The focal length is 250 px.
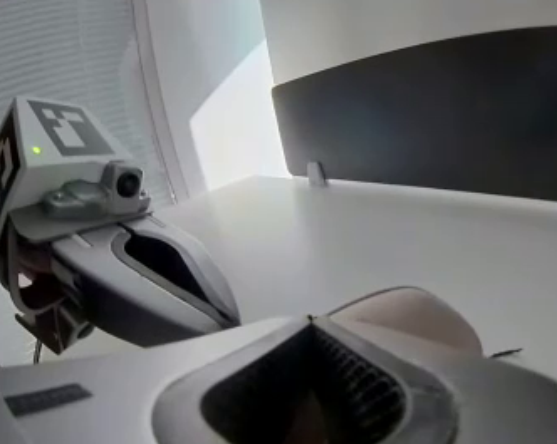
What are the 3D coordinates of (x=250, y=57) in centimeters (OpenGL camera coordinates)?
(-11.1, 56.5, -77.2)

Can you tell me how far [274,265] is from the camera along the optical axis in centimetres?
33.3

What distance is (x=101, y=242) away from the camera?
13.0 centimetres

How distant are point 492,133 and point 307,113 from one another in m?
0.37

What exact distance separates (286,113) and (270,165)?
1.175ft

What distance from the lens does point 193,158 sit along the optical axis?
76.2cm

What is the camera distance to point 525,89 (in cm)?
20.0

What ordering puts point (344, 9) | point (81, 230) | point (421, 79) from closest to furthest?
point (81, 230) < point (421, 79) < point (344, 9)

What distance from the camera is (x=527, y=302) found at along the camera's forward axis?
0.16 metres

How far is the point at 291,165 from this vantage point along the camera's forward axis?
64.8 centimetres

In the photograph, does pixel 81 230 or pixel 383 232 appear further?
pixel 383 232

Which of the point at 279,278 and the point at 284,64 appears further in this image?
the point at 284,64

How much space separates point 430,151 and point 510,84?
0.519 ft

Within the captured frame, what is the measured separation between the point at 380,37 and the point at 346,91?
22.2 centimetres

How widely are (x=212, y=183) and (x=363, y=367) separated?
797mm

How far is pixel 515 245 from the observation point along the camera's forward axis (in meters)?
0.22

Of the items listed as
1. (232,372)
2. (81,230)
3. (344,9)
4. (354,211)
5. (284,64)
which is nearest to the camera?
(232,372)

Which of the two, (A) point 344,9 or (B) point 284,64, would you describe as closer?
(A) point 344,9

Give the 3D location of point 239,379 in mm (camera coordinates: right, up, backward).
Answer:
(-13, -49, -74)

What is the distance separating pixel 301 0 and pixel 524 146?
0.70 meters

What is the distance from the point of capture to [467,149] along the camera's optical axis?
300 mm

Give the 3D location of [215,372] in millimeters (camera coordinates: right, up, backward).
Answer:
(-19, -45, -72)

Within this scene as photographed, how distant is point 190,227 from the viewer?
0.54 m
